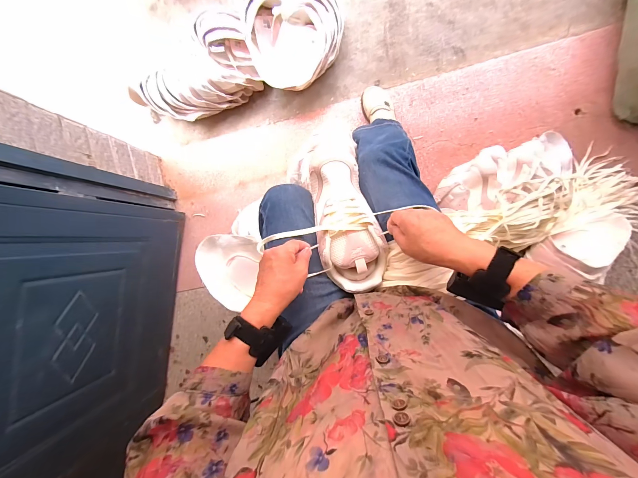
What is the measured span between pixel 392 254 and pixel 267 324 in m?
0.22

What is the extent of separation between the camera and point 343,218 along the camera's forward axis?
0.43 metres

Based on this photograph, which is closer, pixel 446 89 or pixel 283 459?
pixel 283 459

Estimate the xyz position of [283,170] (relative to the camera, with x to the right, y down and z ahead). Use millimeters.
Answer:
(-119, -229, 915)

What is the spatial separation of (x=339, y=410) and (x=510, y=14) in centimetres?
119.6

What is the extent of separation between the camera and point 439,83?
2.808 feet

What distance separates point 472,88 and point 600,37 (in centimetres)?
38.4

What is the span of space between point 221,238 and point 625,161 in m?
1.14

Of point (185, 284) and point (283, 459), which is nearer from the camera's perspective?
point (283, 459)

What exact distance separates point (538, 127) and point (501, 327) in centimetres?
78.7

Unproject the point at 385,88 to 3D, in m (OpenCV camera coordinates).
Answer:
(0.216, -0.484, 0.883)

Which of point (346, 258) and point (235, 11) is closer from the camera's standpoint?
point (346, 258)

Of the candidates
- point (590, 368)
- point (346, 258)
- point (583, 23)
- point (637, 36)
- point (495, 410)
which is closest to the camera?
point (495, 410)

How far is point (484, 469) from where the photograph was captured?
0.15m

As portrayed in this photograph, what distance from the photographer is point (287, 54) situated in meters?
0.83

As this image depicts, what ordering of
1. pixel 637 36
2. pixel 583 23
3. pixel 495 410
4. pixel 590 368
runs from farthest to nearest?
pixel 583 23 → pixel 637 36 → pixel 590 368 → pixel 495 410

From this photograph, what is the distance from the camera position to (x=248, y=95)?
0.96 m

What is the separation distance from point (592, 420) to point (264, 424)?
252 mm

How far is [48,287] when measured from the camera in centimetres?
55.4

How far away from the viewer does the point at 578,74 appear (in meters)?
0.81

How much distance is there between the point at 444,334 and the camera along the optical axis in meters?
0.28

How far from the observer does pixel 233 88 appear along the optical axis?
2.858ft

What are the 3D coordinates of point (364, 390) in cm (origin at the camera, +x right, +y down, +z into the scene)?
(4.1, 13.5, 24.5)
